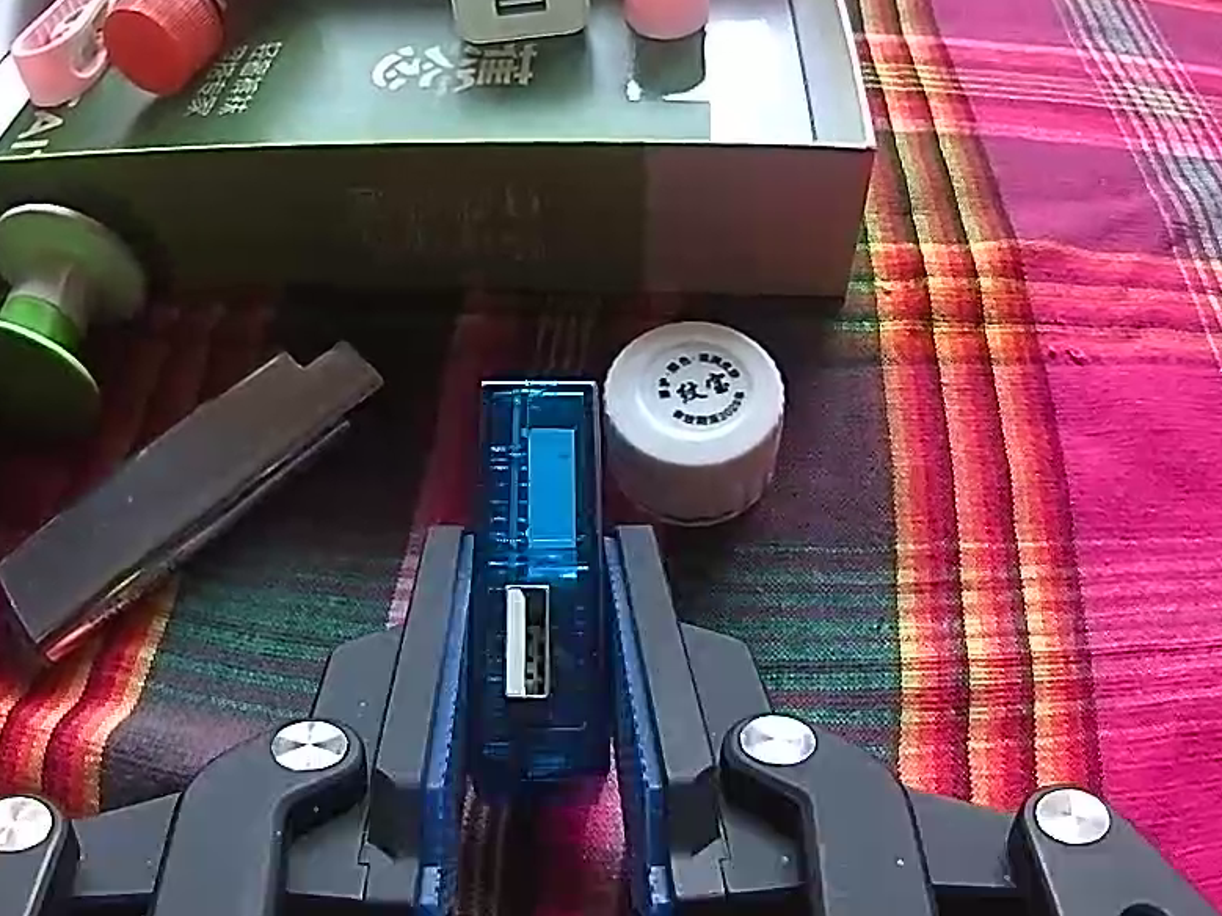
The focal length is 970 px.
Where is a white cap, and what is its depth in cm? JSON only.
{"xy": [692, 418], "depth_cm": 13.6}
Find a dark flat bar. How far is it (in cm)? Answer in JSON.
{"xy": [190, 504], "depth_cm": 14.5}
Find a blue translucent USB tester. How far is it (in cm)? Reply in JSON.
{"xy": [535, 519], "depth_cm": 11.2}
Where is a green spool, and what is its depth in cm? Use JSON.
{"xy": [49, 323], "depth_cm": 15.8}
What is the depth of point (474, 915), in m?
0.11
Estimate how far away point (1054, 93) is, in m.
0.20
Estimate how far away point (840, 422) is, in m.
0.15
